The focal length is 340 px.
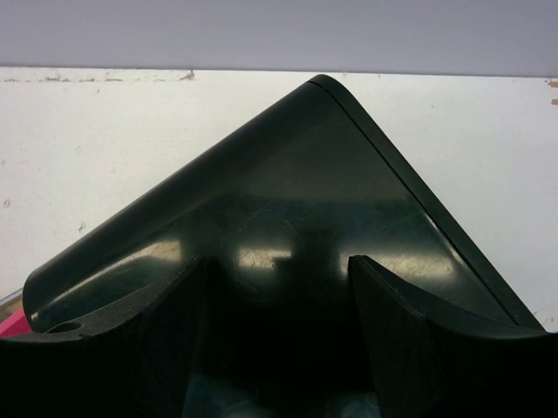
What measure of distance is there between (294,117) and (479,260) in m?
0.109

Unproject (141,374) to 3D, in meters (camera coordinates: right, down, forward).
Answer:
(-0.034, 0.039, 0.081)

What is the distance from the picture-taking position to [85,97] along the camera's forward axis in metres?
0.378

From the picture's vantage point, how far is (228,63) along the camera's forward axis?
0.369 meters

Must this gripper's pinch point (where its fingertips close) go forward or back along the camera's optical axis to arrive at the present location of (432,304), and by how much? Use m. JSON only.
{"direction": "back", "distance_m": 0.059}

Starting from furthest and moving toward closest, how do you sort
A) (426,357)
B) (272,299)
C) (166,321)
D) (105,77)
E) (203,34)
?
(105,77) → (203,34) → (272,299) → (166,321) → (426,357)

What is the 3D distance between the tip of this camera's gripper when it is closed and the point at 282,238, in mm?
15

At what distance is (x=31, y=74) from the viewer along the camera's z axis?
38.6 cm

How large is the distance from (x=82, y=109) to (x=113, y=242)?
289 millimetres

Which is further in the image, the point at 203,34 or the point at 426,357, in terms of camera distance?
the point at 203,34

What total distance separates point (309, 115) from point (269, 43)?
20.4cm

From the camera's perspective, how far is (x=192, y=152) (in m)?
0.361

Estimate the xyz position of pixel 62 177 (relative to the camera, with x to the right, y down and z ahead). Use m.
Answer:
(-0.237, -0.037, 0.365)

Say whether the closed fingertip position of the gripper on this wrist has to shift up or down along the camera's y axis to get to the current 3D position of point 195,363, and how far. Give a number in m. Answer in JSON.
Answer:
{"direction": "down", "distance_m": 0.043}

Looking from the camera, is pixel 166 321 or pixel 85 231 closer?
pixel 166 321

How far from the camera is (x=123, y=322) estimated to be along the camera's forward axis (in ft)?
0.253

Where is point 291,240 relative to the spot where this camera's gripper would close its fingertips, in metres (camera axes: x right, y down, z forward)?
(0.006, -0.010, 0.010)

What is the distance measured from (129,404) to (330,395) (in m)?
0.098

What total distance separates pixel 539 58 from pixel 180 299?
0.399m

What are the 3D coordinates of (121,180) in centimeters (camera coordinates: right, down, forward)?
(-17.1, -3.2, 36.1)

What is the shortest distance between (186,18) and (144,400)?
1.061 ft

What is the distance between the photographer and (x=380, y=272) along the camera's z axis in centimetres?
12.0

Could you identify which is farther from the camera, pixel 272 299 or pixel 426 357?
pixel 272 299

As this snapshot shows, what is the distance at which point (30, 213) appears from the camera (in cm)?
36.1

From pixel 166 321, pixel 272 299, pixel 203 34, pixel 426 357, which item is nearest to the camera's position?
pixel 426 357

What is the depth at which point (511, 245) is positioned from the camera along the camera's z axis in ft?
1.075

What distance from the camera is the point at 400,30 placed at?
1.015 feet
